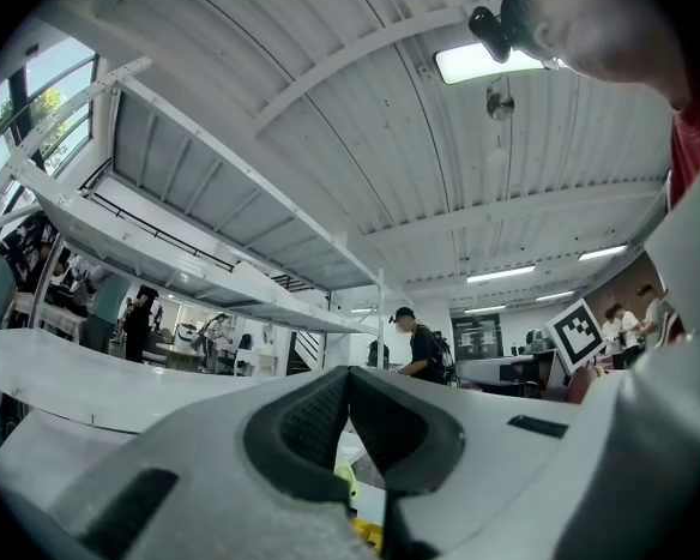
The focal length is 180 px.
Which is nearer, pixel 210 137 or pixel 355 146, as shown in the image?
pixel 210 137

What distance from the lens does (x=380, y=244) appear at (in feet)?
8.521

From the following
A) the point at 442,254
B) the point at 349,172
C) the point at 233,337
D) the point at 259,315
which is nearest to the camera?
the point at 259,315

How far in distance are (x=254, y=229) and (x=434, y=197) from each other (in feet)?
6.316

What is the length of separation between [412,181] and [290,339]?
3556 mm

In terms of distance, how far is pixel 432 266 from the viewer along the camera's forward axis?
11.361 ft

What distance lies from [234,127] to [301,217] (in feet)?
3.835

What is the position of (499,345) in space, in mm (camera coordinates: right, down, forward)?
(5133, 2283, 5008)

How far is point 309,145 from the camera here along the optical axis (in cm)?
141.6

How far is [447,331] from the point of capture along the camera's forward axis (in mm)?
4734

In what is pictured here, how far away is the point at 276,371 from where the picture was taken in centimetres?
340.8

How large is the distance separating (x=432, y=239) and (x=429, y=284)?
1640mm

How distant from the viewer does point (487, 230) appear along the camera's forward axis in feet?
7.428

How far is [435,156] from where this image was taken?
1.422 m

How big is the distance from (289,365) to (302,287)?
278.5 cm

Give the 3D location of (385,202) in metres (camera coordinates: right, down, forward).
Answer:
(0.425, -0.934, 2.039)

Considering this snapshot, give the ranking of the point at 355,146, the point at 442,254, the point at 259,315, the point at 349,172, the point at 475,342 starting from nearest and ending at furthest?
the point at 259,315 → the point at 355,146 → the point at 349,172 → the point at 442,254 → the point at 475,342

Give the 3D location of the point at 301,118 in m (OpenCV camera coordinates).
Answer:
(-0.399, -1.348, 1.167)

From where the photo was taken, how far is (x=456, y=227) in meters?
2.029

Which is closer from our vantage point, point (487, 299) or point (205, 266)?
point (205, 266)

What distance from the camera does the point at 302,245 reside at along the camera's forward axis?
3.533ft

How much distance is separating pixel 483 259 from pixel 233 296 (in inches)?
151.04

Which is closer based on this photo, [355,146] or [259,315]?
[259,315]
